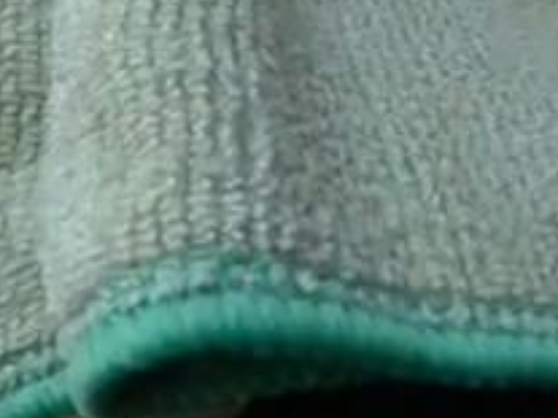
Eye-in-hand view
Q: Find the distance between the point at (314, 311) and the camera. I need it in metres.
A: 0.072 metres.
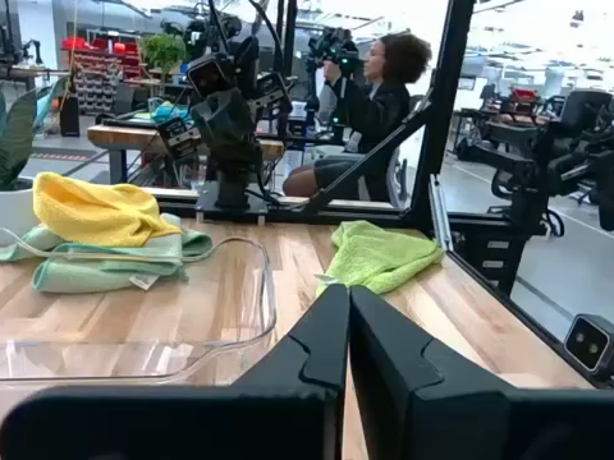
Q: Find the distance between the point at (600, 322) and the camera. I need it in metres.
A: 0.406 metres.
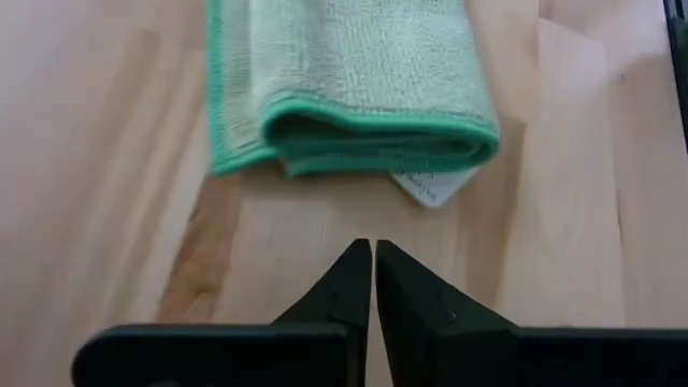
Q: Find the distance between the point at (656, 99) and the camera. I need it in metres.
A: 0.194 metres.
